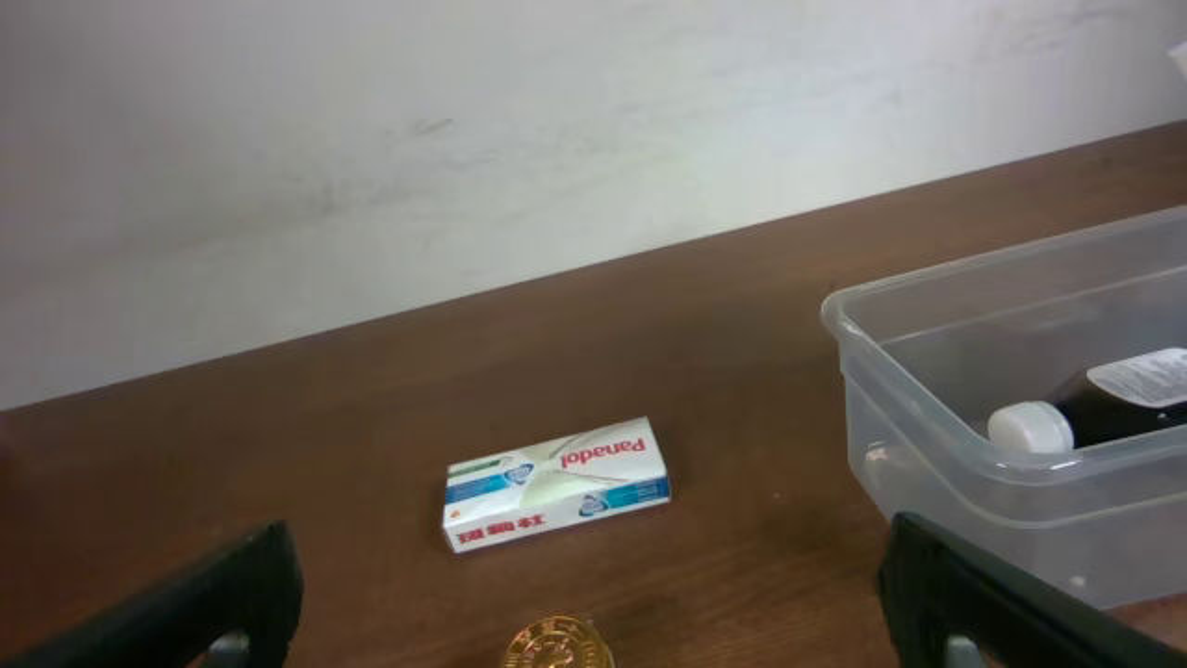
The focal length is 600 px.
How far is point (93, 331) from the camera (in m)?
0.608
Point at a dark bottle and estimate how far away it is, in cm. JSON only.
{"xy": [1123, 399], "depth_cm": 27.9}
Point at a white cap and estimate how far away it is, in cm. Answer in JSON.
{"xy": [1028, 425], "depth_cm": 28.2}
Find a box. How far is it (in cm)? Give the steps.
Pixel: (579, 479)
Endpoints: (443, 512), (661, 458)
Size in pixels = sqrt((661 - 443)^2 + (512 - 458)^2) = 225 px
True size ≈ 12.2 cm
Depth = focal length * true size / size in pixels = 600 * 12.2 / 225 = 32.5 cm
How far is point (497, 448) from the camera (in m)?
0.406
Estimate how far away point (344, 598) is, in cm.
32.1
